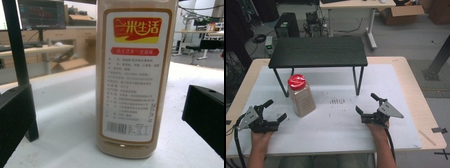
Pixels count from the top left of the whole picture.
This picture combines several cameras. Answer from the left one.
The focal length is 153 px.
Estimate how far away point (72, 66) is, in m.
2.395
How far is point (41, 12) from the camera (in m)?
1.624
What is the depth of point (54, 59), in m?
2.253
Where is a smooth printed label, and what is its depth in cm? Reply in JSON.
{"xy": [135, 75], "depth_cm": 13.9}
